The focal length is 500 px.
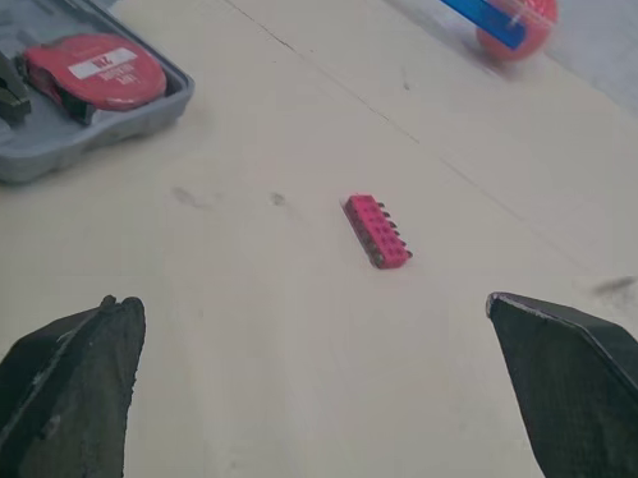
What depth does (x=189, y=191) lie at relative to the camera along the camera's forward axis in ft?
0.824

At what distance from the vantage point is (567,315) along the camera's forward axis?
8.1 cm

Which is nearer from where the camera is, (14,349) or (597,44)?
(14,349)

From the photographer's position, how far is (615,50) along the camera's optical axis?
633 mm

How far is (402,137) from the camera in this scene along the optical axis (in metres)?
0.374

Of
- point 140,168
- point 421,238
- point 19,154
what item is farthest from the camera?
point 421,238

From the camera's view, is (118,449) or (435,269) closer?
(118,449)

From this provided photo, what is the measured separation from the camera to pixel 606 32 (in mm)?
629

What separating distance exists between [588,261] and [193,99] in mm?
293

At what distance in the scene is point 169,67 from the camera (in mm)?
274

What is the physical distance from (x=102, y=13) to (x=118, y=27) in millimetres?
14

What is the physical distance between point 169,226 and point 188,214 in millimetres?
14

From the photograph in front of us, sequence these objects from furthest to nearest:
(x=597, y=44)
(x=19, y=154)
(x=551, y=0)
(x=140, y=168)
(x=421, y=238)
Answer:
1. (x=597, y=44)
2. (x=551, y=0)
3. (x=421, y=238)
4. (x=140, y=168)
5. (x=19, y=154)

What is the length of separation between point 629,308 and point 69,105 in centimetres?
36.4

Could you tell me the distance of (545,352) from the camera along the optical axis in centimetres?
8.3

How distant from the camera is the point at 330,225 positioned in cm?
27.7

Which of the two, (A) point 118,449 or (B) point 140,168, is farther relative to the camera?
(B) point 140,168

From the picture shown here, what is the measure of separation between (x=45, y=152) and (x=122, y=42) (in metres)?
0.094

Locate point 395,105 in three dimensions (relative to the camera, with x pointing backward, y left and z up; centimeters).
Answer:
(-40.5, -6.0, 10.7)

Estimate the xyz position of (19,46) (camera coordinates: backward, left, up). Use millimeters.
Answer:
(-247, 154, 99)

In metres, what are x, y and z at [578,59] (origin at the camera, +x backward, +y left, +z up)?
(-0.656, -0.329, 0.229)

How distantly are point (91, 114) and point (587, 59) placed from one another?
0.636 m

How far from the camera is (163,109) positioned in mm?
249
